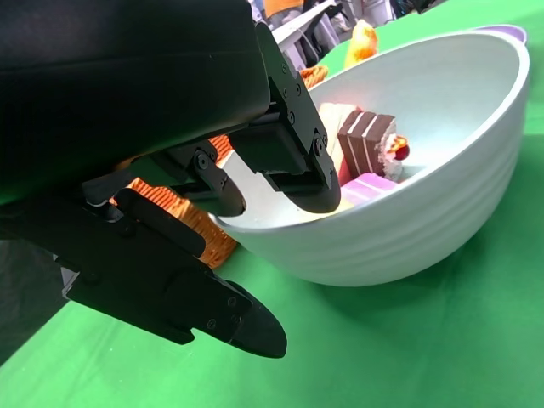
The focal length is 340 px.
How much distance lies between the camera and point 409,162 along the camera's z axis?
0.889 feet

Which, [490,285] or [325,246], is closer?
[325,246]

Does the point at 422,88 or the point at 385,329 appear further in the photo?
the point at 422,88

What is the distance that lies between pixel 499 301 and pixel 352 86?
189 millimetres

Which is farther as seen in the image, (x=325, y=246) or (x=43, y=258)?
(x=43, y=258)

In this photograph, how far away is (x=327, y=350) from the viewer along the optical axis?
20.7cm

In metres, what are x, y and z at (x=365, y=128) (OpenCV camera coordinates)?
(0.060, -0.052, 0.230)

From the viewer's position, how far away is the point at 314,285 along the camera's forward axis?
253 millimetres

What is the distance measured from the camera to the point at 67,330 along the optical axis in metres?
0.393

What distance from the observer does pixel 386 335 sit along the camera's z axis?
0.195 metres

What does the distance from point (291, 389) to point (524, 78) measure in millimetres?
197

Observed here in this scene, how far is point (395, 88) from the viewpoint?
263 mm

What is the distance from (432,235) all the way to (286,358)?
0.131 meters

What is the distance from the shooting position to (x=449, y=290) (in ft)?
0.642

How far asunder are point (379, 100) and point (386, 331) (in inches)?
7.08

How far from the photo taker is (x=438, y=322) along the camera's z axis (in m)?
0.185

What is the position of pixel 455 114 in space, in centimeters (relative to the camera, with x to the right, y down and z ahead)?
(12.6, -6.4, 23.5)
